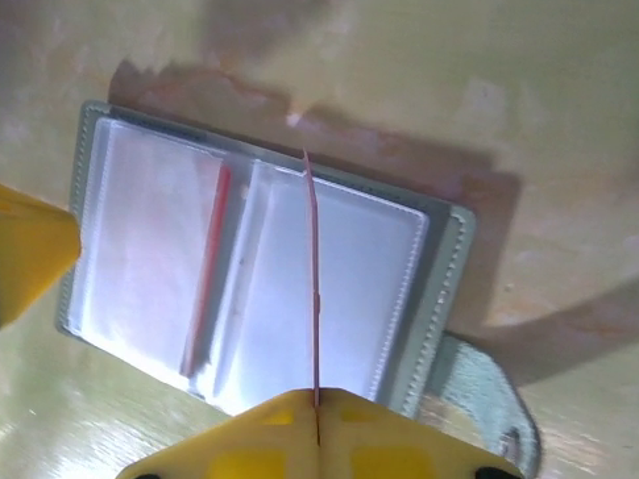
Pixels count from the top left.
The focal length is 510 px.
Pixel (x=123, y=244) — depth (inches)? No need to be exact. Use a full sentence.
Measured from the camera, pixel (x=123, y=244) is 8 inches away.

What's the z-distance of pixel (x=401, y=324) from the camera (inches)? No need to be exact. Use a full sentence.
The camera sees pixel (x=401, y=324) at a depth of 7 inches.

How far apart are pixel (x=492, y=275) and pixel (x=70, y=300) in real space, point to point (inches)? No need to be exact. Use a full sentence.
The distance of pixel (x=492, y=275) from pixel (x=70, y=300) is about 7 inches.

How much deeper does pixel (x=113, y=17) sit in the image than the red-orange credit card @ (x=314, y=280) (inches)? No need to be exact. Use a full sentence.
Along the optical axis, pixel (x=113, y=17) is offset behind the red-orange credit card @ (x=314, y=280) by 1 inch.

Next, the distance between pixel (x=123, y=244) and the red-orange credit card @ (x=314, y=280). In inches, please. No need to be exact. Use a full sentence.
The distance of pixel (x=123, y=244) from the red-orange credit card @ (x=314, y=280) is about 3 inches.

